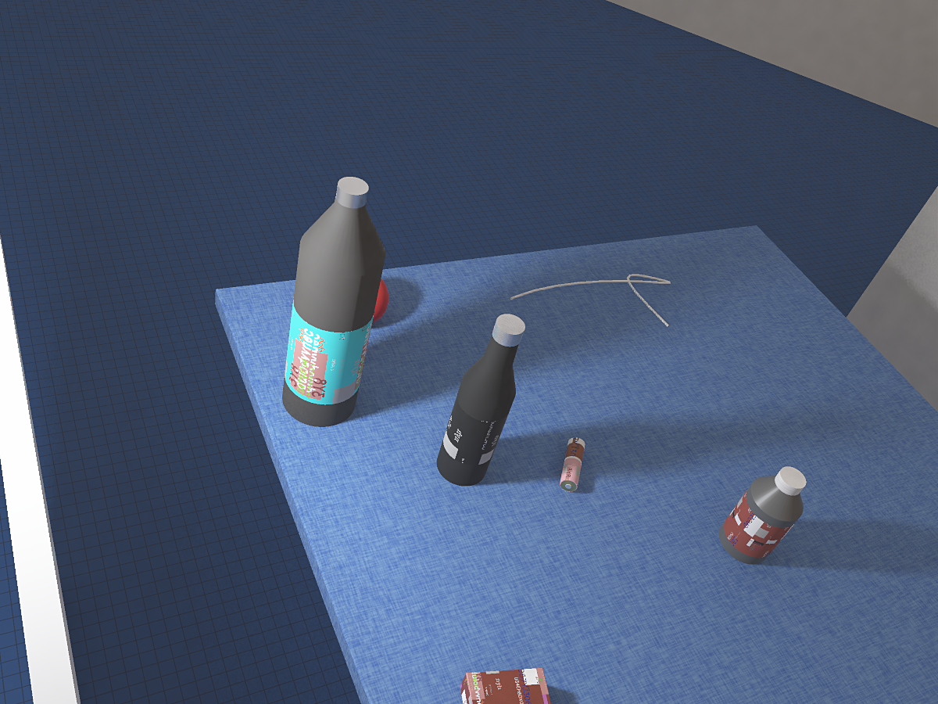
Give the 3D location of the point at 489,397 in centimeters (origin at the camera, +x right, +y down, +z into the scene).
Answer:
(2.2, 4.8, 93.7)

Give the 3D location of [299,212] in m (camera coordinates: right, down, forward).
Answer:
(-0.449, -0.370, 2.378)

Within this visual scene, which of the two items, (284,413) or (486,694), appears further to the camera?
(284,413)

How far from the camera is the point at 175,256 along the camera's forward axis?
2151mm

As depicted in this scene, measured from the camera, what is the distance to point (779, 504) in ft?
3.23

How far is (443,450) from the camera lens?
102.2 cm

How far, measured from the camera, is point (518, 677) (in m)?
0.85

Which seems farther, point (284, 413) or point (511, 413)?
point (511, 413)

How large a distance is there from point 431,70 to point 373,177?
0.73m

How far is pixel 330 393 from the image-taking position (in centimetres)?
101.1

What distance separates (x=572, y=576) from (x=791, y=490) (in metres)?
0.26

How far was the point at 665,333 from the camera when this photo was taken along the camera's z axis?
131.8 centimetres

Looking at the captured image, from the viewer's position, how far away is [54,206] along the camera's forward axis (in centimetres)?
218.1

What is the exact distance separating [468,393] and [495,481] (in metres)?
0.15

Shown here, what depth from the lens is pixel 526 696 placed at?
0.84 meters

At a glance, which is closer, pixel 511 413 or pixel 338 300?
pixel 338 300

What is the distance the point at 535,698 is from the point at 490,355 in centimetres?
33.3
